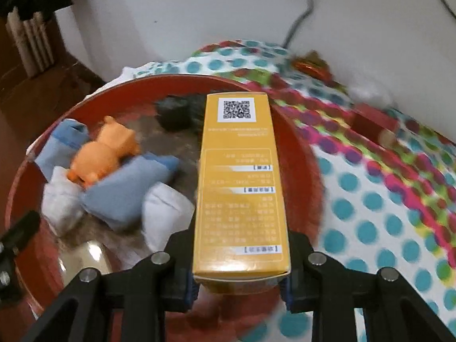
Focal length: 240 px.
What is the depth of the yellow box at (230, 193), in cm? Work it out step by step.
Real span ≈ 3.1 cm
Edge pixels: (196, 197), (282, 189)
Apparent span = √((282 - 196)² + (197 - 189)²) = 86 px
Distance from the camera = focal length × real span / apparent span = 240 × 3.1 / 86 = 8.7 cm
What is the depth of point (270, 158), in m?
0.09
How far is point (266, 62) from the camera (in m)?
0.37
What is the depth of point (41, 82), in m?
1.77
